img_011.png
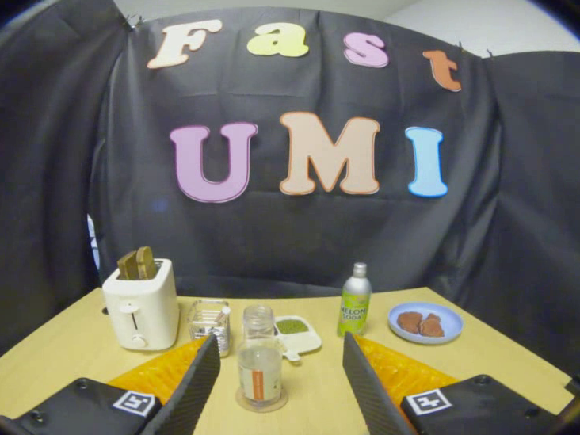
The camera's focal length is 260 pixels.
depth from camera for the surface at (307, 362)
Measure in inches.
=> 15.8 inches
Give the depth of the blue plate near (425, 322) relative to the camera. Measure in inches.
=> 19.9 inches
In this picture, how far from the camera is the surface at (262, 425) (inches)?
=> 9.4 inches
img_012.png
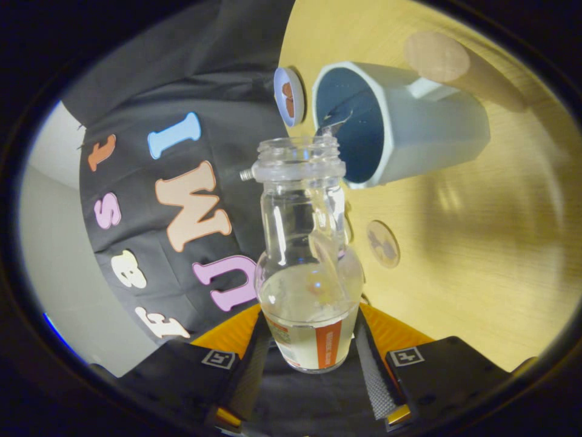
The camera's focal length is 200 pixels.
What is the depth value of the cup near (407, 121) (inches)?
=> 2.5 inches
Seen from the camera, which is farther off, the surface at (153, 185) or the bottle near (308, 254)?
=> The surface at (153, 185)
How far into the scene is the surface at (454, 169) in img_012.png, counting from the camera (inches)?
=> 5.3 inches
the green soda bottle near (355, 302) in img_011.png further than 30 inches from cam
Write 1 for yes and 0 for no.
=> 0
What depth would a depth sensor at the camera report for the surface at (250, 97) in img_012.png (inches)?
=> 27.9 inches
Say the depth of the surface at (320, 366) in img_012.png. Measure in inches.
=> 4.3 inches
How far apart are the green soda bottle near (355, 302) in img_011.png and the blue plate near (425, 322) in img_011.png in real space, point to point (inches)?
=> 8.5 inches
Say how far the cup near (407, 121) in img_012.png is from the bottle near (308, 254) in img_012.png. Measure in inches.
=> 3.3 inches
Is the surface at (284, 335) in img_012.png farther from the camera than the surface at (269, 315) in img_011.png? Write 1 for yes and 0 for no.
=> 0
